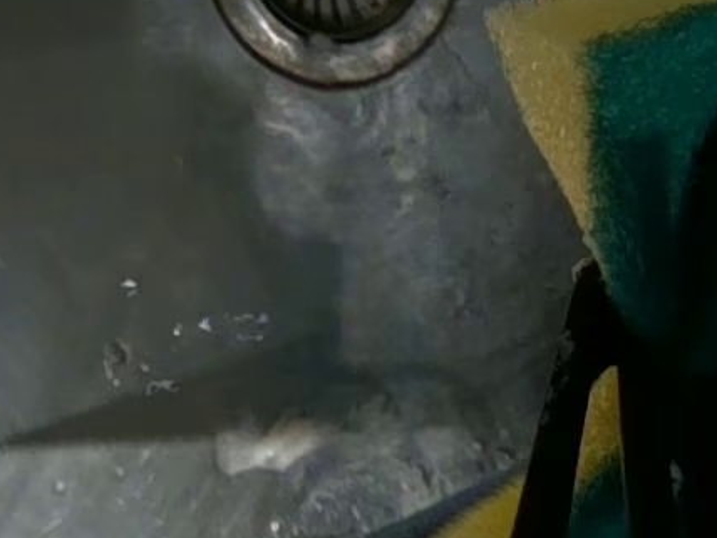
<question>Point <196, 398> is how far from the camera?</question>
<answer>The depth of point <196, 398> is 0.43 m.</answer>
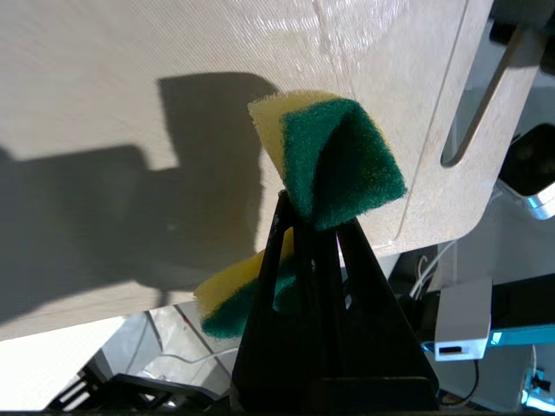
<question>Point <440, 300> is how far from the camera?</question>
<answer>The depth of point <440, 300> is 0.56 m.</answer>
